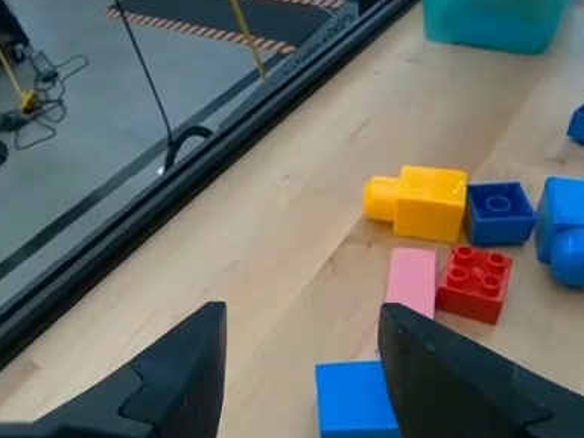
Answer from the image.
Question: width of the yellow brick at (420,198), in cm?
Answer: 5.8

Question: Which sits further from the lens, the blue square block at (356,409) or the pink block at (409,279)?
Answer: pink block

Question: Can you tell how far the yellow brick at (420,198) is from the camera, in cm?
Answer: 28.1

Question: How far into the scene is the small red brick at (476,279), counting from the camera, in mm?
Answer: 253

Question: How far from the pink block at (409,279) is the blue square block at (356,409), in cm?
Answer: 8.9

